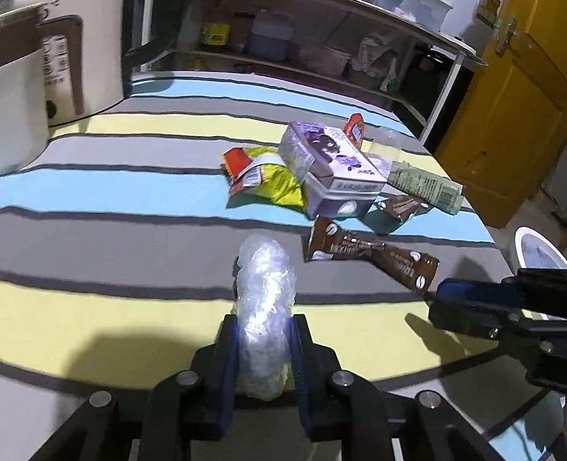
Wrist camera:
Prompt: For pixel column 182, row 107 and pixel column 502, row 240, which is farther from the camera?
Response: Pixel column 502, row 240 is deeper.

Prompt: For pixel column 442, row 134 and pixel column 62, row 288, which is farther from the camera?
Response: Pixel column 442, row 134 is deeper.

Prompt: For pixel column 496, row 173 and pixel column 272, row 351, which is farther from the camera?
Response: Pixel column 496, row 173 is deeper.

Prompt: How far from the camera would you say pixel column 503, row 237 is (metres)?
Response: Close to 1.351 m.

